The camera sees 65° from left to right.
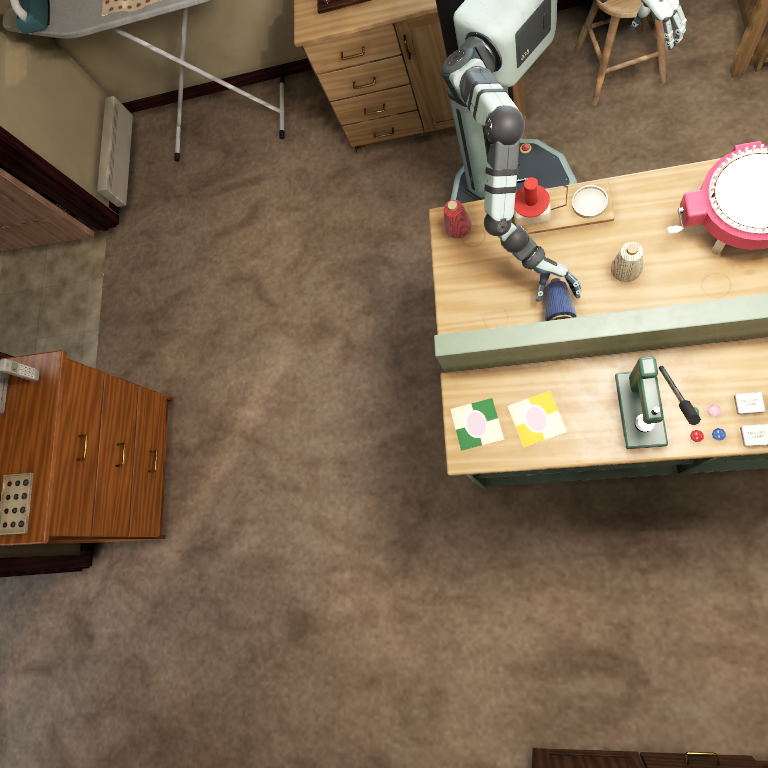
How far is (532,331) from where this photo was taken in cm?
150.8

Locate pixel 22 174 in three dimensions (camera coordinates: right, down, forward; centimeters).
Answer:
(-169.6, -98.3, 280.3)

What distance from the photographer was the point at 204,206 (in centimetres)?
319.6

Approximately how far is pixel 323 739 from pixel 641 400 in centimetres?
191.0

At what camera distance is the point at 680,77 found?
270.2cm

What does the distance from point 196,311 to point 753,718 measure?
2.880 metres

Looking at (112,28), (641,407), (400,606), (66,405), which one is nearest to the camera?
(641,407)

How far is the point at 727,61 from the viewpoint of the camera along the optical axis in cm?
266.5

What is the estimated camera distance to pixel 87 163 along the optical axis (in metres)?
3.134

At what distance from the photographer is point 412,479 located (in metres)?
2.566

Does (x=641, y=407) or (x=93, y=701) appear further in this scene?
(x=93, y=701)

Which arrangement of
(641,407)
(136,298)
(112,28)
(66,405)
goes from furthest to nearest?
(136,298)
(112,28)
(66,405)
(641,407)

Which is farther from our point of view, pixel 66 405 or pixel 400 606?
pixel 400 606

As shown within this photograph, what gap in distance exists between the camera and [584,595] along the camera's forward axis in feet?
7.524

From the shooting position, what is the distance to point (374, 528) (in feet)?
8.384

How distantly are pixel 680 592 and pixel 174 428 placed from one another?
2.302 m

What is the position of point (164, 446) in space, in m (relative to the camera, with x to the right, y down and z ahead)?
(-1.061, 0.302, 2.887)

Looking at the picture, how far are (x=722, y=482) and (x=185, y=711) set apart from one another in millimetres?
2394

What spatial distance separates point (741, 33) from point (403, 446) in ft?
7.841

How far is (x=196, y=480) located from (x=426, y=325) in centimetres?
130.1

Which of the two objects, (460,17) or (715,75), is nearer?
(460,17)

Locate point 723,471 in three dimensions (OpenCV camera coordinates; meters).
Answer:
(1.293, 0.333, 2.277)

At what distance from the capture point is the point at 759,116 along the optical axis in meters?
2.570
